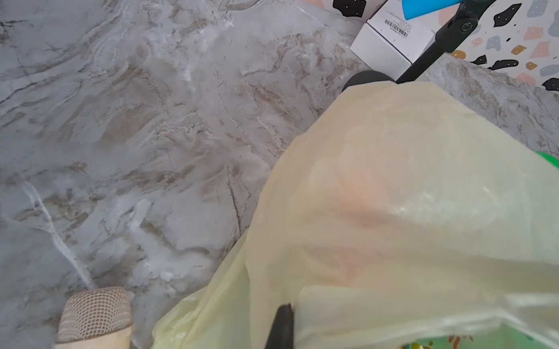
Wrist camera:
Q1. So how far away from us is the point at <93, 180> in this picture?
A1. approximately 27.5 cm

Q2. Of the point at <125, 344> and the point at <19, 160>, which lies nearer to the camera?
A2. the point at <125, 344>

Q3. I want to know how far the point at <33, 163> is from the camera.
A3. approximately 26.8 cm

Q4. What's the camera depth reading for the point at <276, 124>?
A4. approximately 34.5 cm

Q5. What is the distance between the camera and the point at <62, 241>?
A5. approximately 25.4 cm

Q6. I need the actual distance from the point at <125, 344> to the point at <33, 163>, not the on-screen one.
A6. approximately 18.1 cm

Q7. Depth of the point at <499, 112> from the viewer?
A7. approximately 47.2 cm

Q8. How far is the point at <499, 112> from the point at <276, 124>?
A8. approximately 43.6 cm

